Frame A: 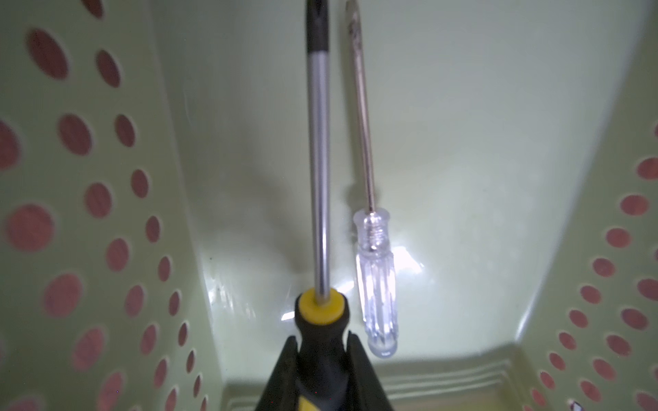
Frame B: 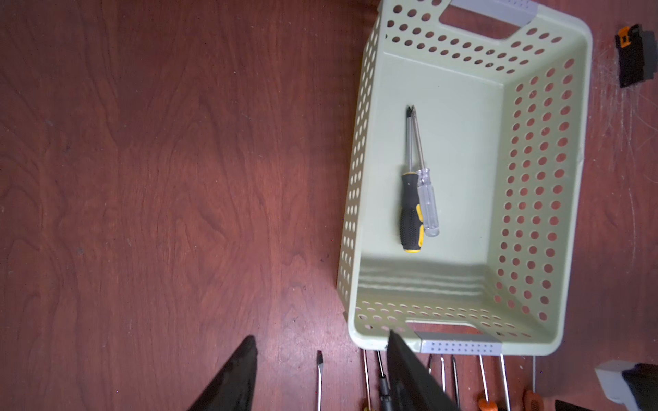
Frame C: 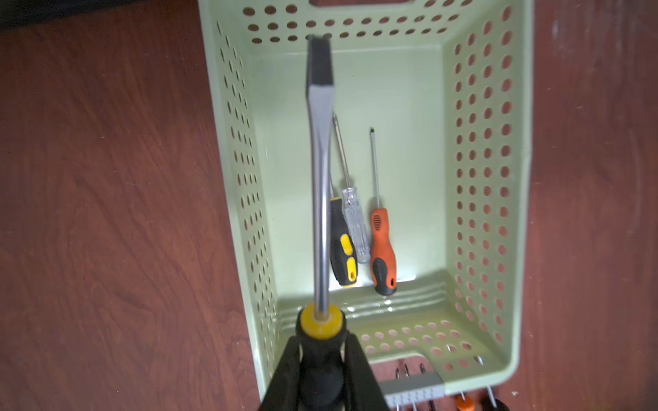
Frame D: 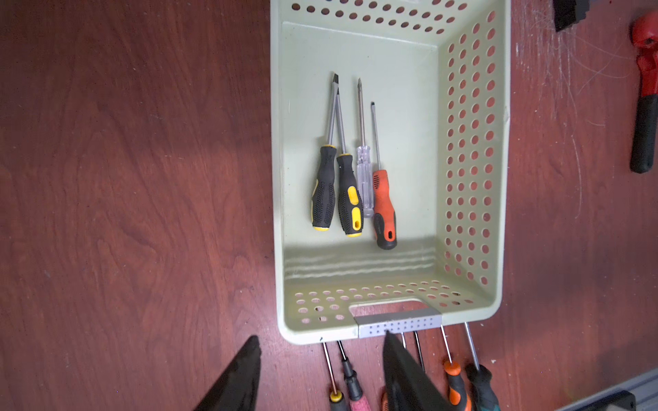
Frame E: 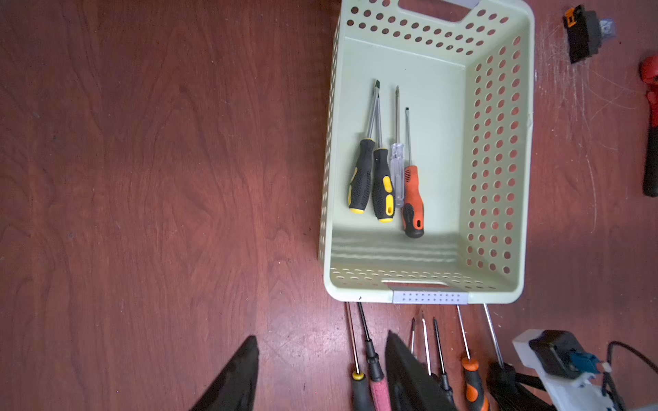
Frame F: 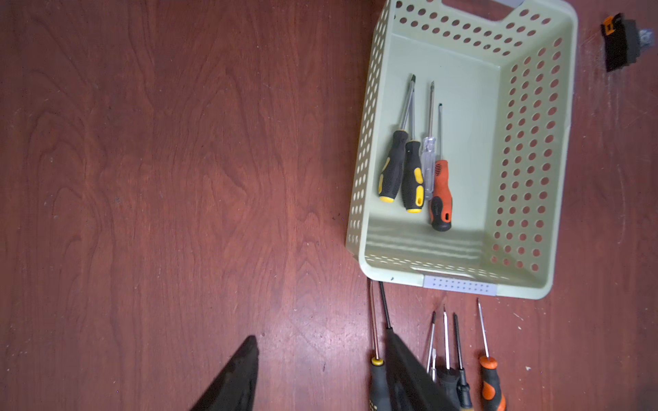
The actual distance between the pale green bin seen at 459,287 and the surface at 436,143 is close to 7 in.
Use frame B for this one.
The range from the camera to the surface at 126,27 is 9 in.
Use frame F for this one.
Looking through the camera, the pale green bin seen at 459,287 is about 9 in away.
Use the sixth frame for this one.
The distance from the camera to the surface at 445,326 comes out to 12 in.
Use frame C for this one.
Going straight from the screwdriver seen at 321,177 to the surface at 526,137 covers 7 in.
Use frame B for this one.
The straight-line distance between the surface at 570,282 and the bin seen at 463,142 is 9 in.
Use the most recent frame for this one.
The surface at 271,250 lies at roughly 11 in from the camera.
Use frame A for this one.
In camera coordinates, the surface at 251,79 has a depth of 3 in.
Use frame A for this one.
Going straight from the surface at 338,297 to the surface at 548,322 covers 6 in.
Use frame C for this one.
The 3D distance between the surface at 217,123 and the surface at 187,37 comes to 5 in.
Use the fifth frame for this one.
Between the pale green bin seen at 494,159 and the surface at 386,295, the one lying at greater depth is the pale green bin seen at 494,159.
